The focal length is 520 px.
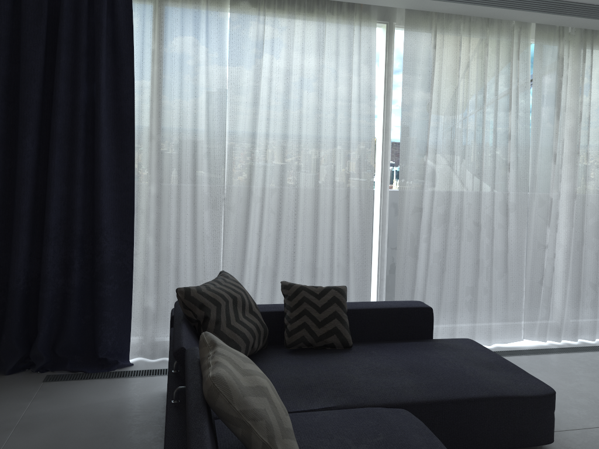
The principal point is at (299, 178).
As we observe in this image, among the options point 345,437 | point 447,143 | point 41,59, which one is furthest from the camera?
point 447,143

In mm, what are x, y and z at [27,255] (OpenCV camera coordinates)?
(-1725, 490, 3273)

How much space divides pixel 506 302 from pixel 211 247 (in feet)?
7.68

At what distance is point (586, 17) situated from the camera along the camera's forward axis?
12.5ft

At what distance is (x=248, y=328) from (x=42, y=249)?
59.9 inches

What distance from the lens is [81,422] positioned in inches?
105

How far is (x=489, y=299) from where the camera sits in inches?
159

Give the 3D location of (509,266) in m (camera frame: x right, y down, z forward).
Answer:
(1.68, 0.71, 4.12)

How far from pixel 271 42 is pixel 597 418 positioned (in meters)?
3.08

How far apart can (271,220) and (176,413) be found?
1935 mm

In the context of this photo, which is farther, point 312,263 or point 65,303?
point 312,263

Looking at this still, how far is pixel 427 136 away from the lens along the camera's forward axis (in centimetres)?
384

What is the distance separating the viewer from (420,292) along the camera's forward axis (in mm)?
3933

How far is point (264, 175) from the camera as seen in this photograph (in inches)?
145

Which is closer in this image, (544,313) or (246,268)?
(246,268)

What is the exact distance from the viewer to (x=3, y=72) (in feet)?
10.5

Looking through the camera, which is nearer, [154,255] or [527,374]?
[527,374]

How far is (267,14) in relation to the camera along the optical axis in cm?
370

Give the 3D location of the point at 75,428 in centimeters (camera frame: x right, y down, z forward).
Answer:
(-113, 126, 261)

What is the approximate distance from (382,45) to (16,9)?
2.53 meters

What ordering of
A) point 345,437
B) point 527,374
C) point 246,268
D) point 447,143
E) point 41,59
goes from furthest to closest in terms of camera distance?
point 447,143 → point 246,268 → point 41,59 → point 527,374 → point 345,437

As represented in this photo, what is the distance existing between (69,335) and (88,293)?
0.28m

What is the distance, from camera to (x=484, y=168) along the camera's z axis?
4.07 meters
